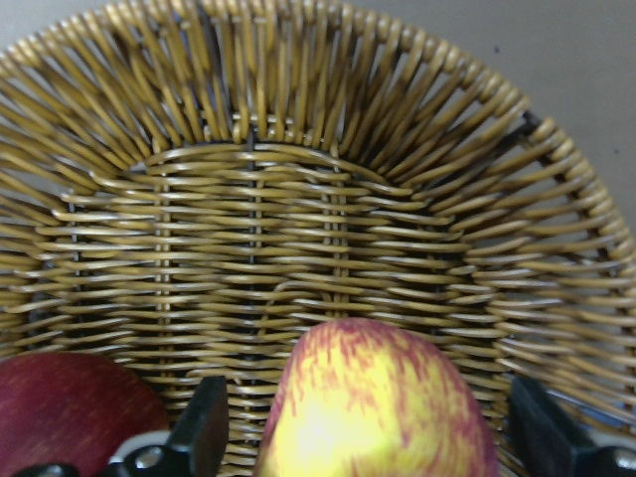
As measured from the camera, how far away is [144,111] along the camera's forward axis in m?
0.142

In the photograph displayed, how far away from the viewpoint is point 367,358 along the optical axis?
121 millimetres

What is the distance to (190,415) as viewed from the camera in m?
0.114

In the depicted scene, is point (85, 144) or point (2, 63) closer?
point (2, 63)

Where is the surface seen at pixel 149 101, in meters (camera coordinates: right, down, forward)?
(-0.053, -0.041, 0.139)

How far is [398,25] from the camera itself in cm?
11.4

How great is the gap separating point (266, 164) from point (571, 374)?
0.403 ft

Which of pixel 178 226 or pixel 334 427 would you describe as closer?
pixel 334 427

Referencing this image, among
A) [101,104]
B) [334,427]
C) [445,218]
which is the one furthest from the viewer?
[445,218]

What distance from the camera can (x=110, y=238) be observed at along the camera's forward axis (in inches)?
6.45

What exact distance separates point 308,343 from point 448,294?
5.8 centimetres

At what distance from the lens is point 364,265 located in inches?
6.46

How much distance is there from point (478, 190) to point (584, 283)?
0.136 feet

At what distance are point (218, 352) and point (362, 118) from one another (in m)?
0.098

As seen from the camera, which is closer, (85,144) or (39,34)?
(39,34)

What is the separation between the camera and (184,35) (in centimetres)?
12.3

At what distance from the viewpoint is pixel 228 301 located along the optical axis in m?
0.168

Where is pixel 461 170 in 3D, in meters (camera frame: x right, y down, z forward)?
(0.041, -0.021, 0.142)

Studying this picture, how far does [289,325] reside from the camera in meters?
0.169

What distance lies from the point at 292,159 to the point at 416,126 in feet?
0.141

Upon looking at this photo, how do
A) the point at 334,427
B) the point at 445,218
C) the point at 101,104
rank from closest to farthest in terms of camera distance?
1. the point at 334,427
2. the point at 101,104
3. the point at 445,218

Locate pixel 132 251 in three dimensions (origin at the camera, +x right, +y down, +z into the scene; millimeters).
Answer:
(-68, 5, 164)

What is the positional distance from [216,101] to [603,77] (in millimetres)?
128
